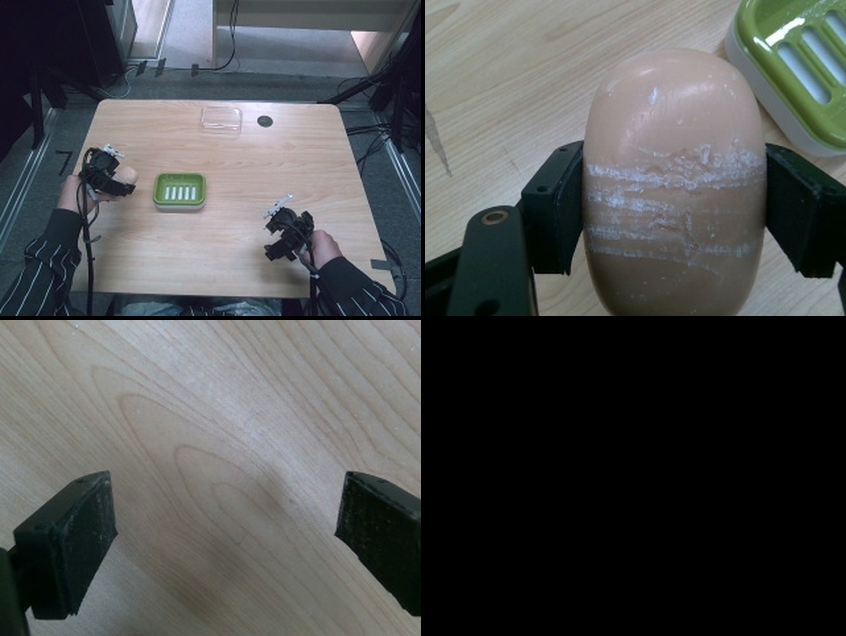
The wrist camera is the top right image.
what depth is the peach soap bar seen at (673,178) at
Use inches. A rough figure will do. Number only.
3

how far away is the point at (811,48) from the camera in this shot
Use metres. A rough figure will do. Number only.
0.16

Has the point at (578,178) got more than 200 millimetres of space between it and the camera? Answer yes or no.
no

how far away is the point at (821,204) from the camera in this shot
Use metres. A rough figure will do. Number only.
0.06

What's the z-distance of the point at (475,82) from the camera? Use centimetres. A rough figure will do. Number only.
18

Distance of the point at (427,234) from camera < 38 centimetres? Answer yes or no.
yes

